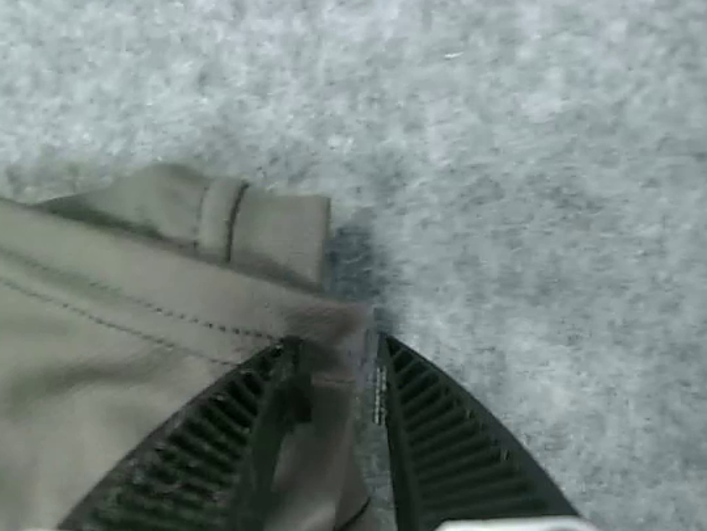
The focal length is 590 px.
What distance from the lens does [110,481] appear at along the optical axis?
0.087 metres

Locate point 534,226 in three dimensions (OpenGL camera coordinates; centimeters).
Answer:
(4.5, 1.0, -14.7)

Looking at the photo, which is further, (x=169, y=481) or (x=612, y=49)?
(x=612, y=49)

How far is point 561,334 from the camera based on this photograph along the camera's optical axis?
5.96 inches

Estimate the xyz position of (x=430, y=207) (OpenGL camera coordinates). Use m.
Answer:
(0.019, 0.014, -0.147)

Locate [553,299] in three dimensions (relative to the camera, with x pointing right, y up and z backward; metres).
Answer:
(0.050, -0.009, -0.150)

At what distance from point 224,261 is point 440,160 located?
0.057 metres

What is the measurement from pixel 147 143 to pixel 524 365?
0.362 feet

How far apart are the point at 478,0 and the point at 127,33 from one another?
8.3cm

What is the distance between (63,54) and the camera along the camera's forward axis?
0.144m

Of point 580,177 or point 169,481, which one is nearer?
point 169,481

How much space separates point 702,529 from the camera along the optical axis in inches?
6.15

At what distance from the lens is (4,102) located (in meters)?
0.147

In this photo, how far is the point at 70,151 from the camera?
0.488ft

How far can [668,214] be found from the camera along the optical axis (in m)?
0.144

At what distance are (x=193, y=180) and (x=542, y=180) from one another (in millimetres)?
84

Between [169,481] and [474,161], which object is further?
[474,161]

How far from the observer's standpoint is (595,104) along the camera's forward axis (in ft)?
0.460

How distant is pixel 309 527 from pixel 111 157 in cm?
10.1

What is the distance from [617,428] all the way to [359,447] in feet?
0.219

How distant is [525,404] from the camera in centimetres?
15.5
